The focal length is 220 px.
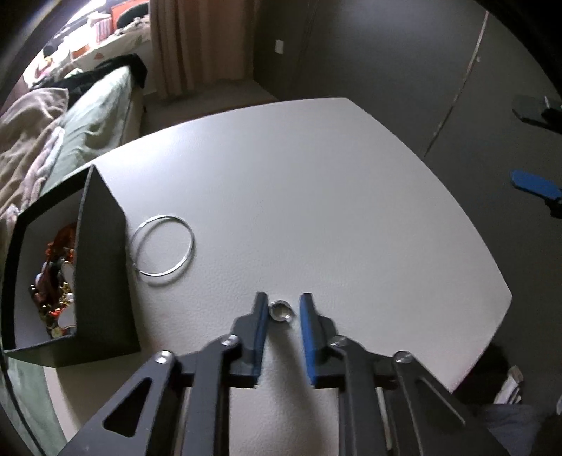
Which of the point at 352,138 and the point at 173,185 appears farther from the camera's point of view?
the point at 352,138

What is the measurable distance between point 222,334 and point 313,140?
19.6 centimetres

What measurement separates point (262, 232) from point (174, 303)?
2.95 inches

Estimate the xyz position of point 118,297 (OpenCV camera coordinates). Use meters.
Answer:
(-0.099, 0.032, 0.099)

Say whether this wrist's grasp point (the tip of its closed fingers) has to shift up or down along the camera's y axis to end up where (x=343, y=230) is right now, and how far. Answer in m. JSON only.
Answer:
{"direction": "up", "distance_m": 0.044}

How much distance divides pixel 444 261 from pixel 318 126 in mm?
193

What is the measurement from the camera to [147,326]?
108 mm

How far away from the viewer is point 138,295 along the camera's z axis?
11.7 centimetres

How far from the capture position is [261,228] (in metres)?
0.150

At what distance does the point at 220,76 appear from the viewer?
1.124 m

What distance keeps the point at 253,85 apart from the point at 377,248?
1.586 meters

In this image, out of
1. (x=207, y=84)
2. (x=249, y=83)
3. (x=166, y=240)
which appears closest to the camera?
(x=166, y=240)

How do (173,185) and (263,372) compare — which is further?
(173,185)

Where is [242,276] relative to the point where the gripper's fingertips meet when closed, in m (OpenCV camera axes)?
(-0.025, -0.014, 0.001)

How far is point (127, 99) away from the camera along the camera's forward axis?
551mm

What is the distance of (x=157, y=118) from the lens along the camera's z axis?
97.9 centimetres

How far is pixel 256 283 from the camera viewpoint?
0.130 m

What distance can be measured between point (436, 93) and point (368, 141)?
42.7 cm

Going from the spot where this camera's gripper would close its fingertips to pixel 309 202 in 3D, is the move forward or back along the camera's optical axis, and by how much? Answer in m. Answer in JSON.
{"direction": "forward", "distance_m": 0.033}

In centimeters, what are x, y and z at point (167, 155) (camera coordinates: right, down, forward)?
(-11.5, -8.8, 18.1)

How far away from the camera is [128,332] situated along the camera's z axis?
95 mm

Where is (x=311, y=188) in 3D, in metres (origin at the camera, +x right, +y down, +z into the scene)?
(0.024, -0.045, 0.171)

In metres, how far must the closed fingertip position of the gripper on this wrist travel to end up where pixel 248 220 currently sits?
0.060

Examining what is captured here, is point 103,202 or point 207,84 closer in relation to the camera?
point 103,202

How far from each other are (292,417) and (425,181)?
0.791ft

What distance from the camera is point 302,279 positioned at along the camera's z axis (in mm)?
134

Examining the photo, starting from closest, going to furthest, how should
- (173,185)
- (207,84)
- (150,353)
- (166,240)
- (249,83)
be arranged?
1. (150,353)
2. (166,240)
3. (173,185)
4. (207,84)
5. (249,83)
